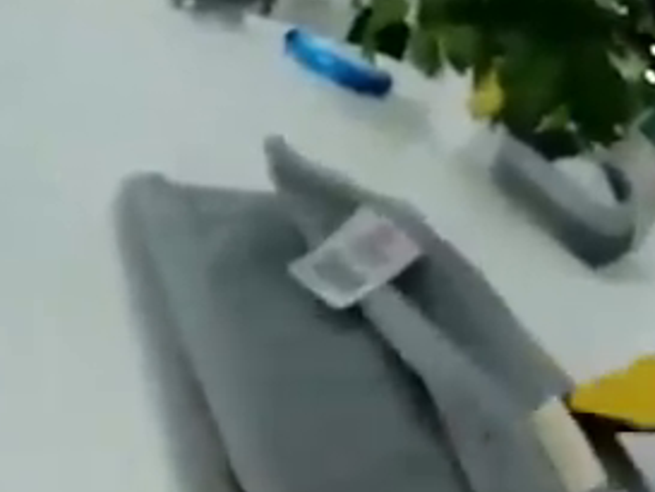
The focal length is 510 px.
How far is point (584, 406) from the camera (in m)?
0.17
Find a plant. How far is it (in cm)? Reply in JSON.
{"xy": [550, 37], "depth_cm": 39.4}
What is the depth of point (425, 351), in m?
0.18
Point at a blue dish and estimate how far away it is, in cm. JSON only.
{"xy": [327, 58], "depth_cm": 62.6}
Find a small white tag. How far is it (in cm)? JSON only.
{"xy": [370, 250], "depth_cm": 20.3}
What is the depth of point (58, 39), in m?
0.42
